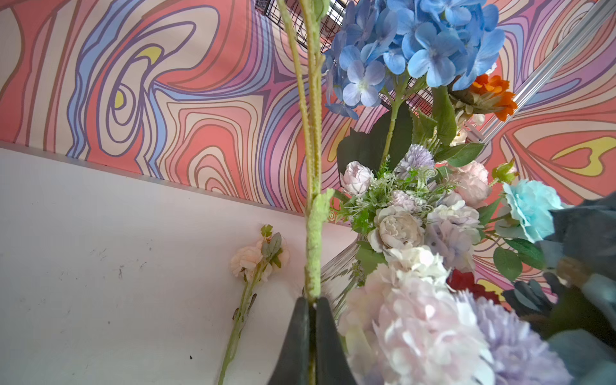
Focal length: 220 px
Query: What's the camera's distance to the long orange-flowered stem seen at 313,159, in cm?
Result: 9.1 centimeters
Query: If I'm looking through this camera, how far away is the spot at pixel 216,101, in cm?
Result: 46.3 centimeters
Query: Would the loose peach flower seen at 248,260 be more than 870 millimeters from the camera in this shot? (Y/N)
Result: N
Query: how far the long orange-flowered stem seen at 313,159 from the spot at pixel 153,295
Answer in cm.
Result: 36.2 centimeters
